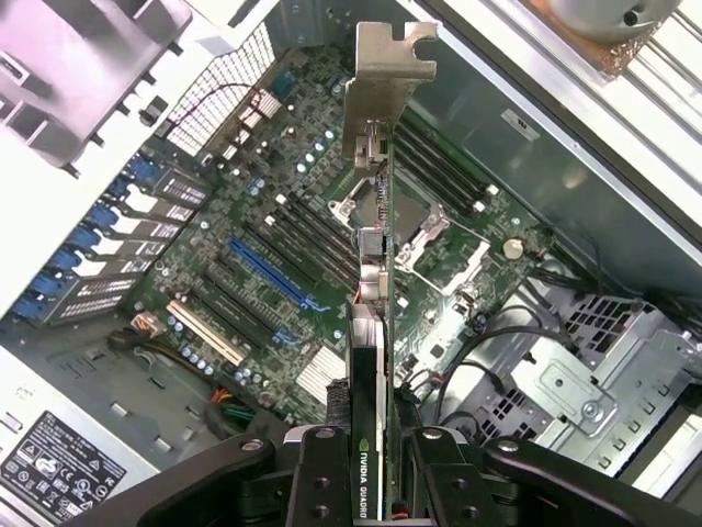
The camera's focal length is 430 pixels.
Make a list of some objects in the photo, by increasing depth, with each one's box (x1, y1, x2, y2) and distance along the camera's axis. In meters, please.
silver metal bracket: [512, 338, 618, 436], 0.343 m
black cable: [204, 402, 241, 440], 0.352 m
black cable: [106, 327, 151, 352], 0.360 m
green motherboard: [126, 47, 551, 424], 0.415 m
black cable: [432, 326, 574, 424], 0.418 m
black cable: [460, 359, 506, 394], 0.436 m

